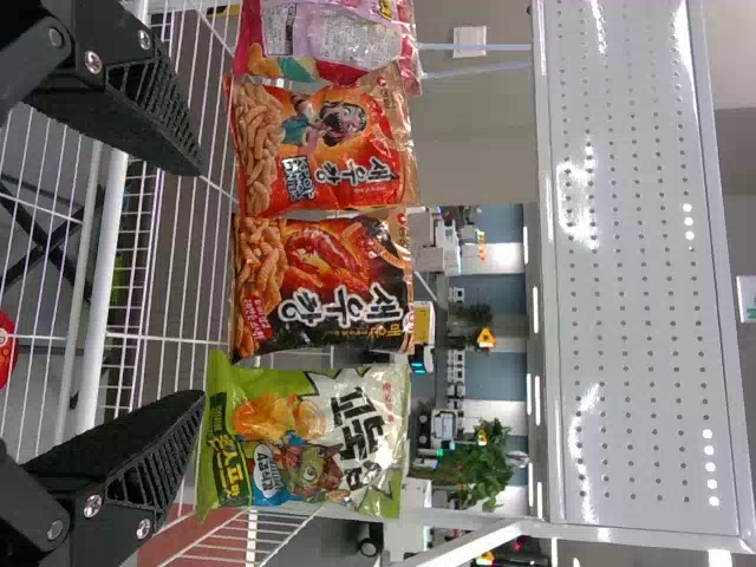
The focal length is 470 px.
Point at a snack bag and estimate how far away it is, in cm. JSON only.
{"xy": [324, 282], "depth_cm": 50.8}
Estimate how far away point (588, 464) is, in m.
0.480
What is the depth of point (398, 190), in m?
0.556
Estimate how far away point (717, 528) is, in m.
0.449
